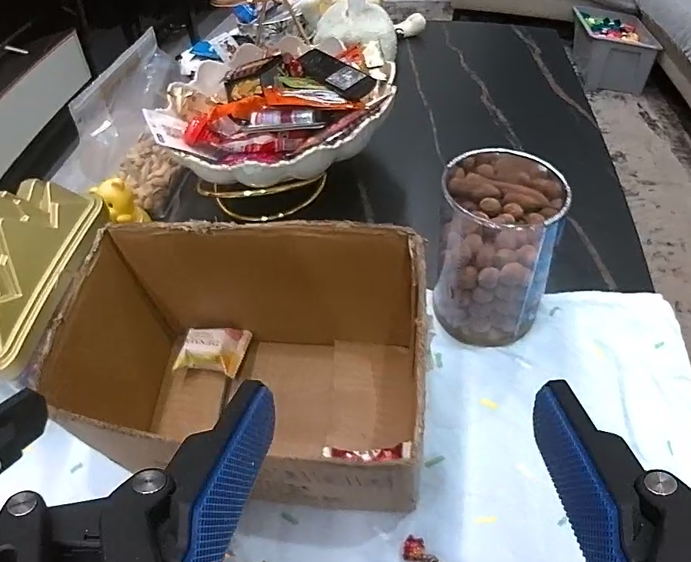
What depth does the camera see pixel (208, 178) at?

45.7 centimeters

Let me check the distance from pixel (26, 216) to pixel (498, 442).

44.9 centimeters

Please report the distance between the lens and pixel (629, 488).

7.0 centimeters

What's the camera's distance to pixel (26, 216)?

36.0 centimeters

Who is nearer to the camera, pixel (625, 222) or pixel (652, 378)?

pixel (652, 378)

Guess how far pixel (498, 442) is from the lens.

34.4 centimeters

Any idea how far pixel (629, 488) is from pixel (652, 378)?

35.3 centimeters

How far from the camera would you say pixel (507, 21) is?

157.4 centimeters

